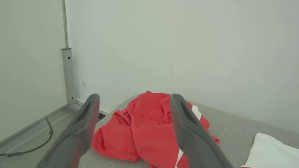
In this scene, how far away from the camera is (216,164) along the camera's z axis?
6.6 centimetres

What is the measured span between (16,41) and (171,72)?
0.551 metres

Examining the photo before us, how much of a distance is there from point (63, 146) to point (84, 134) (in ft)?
0.036

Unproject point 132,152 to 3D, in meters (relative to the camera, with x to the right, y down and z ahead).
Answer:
(-0.029, 0.111, 0.292)

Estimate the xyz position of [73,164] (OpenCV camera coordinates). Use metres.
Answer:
(-0.030, 0.032, 0.068)

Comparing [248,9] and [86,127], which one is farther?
[248,9]

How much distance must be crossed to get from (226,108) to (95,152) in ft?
1.585

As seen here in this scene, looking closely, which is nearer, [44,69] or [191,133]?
[191,133]

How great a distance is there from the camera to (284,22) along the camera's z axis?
1.632 feet

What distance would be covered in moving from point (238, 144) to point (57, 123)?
0.792m

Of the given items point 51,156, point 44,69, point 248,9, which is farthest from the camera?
point 44,69

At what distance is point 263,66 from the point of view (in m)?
0.553

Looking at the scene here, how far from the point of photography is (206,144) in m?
0.074

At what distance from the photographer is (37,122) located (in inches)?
29.68

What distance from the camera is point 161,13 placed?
61.0 centimetres

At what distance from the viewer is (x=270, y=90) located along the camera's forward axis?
1.857 feet

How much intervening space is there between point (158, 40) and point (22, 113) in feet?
1.931

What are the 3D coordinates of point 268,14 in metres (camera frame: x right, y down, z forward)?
(0.322, -0.190, 0.505)

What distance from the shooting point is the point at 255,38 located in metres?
0.535

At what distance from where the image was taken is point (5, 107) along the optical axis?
581mm

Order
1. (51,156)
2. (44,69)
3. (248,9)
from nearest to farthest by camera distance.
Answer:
(51,156) → (248,9) → (44,69)

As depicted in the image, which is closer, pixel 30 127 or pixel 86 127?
pixel 86 127

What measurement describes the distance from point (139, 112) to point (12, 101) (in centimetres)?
52.3
